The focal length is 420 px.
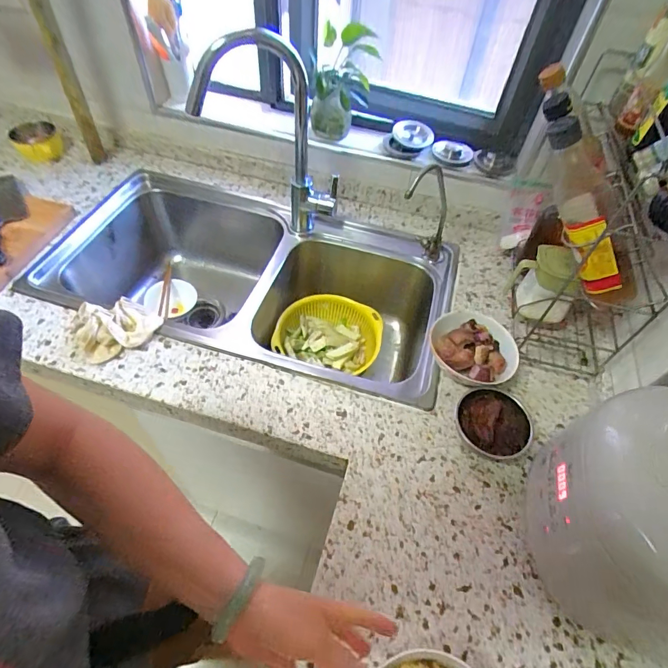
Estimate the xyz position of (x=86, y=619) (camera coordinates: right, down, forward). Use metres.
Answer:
(-0.188, 0.217, 0.316)

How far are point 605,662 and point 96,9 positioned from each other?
50.47 inches

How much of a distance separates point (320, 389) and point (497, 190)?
561mm

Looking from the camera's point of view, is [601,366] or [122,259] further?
[122,259]

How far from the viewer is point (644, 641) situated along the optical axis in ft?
1.370

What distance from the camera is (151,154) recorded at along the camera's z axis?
0.980 metres

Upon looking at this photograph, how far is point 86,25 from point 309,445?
0.916 m

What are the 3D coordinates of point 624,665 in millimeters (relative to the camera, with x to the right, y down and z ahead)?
(321, 366, 460)

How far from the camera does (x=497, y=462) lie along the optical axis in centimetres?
58.9

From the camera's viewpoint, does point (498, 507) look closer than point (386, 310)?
Yes

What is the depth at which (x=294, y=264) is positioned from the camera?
3.012 ft

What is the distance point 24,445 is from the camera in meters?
0.343

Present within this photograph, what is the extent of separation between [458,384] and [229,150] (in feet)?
2.325

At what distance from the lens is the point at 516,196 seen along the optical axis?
2.645 ft

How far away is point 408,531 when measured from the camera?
53.0 cm

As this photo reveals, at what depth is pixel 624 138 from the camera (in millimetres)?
590

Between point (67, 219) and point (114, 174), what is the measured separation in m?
0.189

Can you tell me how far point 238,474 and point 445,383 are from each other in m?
0.429

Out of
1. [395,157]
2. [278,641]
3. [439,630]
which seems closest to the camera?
[278,641]

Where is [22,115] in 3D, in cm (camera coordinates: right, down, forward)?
(-75.1, -52.6, 100.3)

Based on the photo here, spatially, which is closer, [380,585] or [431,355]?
[380,585]

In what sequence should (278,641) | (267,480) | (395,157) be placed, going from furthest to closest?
(395,157), (267,480), (278,641)

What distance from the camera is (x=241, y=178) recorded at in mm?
964
